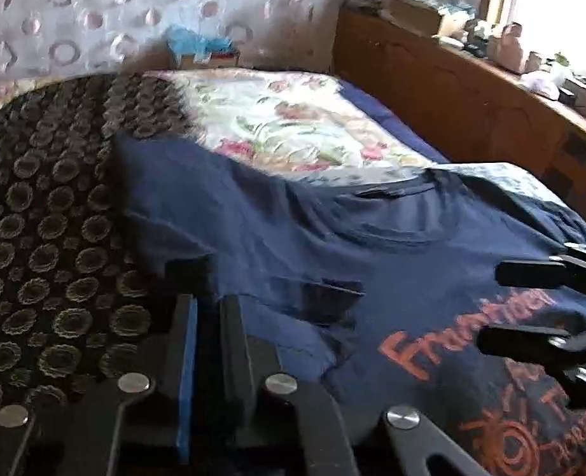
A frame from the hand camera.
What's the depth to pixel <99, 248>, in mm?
153 mm
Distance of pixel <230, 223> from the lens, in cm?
19.8 cm
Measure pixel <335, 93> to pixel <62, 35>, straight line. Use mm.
1294 mm
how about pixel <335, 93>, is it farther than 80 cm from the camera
Yes
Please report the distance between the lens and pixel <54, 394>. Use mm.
101 mm
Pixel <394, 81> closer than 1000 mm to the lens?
No
